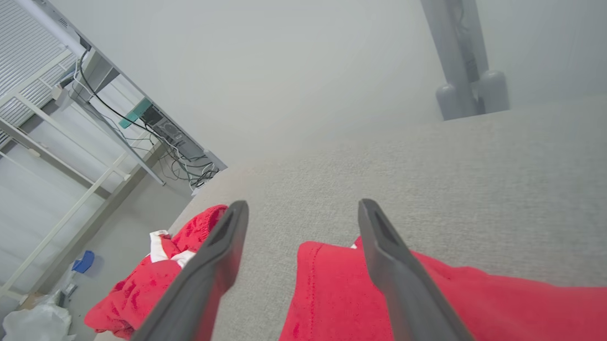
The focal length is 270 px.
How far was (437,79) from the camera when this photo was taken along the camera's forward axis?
1.787ft

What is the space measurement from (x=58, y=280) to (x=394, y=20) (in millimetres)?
2638

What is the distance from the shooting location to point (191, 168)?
1821 mm

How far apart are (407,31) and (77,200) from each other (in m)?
2.630

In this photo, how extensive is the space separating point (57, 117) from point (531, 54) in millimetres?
2744

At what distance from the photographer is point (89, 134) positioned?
214.9 centimetres

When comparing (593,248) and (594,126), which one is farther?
(594,126)

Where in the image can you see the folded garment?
(510,318)

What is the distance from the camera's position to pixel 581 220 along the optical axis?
0.156 meters

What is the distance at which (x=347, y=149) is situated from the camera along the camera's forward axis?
0.357 meters

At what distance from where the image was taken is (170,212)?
1.597m

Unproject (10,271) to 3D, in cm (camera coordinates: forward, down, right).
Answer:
(184.4, 74.1, -216.1)

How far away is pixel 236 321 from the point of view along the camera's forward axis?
24.6 cm

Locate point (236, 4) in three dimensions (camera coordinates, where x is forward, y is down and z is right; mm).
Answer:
(593, -355, -143)

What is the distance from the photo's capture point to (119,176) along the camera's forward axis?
230.3 centimetres

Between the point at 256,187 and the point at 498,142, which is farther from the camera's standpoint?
the point at 256,187

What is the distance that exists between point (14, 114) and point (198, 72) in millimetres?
2029

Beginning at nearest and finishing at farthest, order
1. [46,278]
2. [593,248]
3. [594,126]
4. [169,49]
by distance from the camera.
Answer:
1. [593,248]
2. [594,126]
3. [169,49]
4. [46,278]
